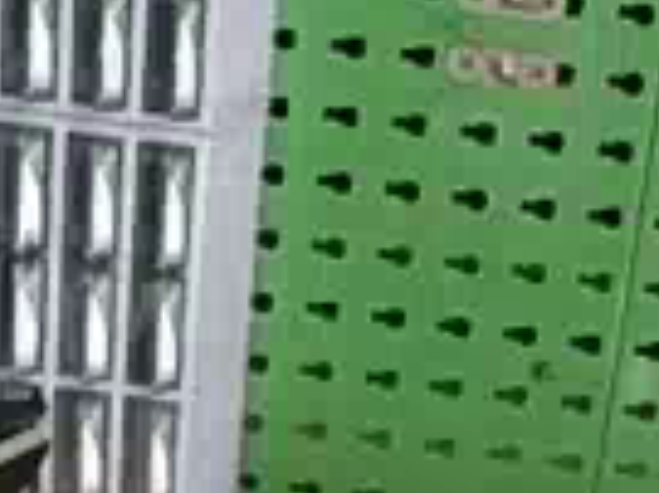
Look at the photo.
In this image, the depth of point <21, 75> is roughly 666 mm.
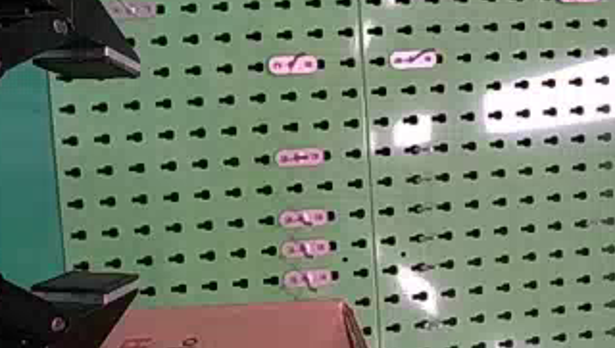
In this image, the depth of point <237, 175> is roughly 706 mm.
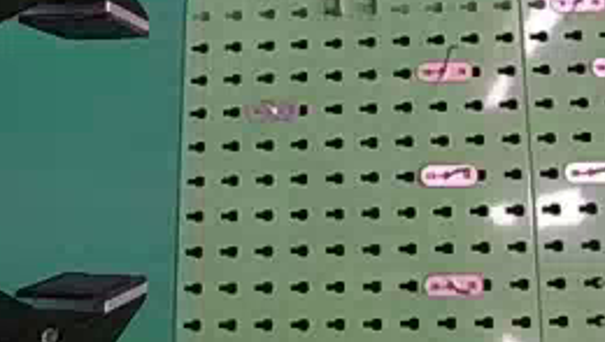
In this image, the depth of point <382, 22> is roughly 758 mm.
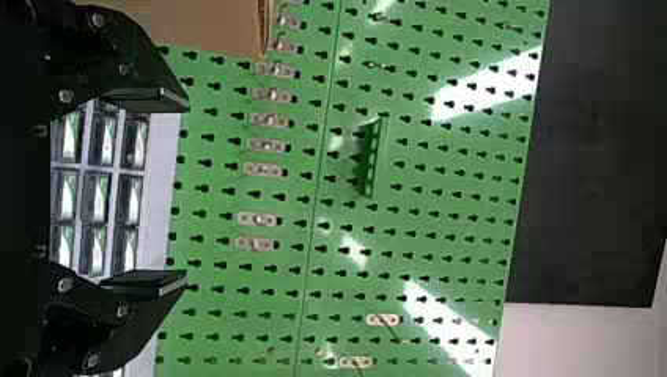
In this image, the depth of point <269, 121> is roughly 707 mm.
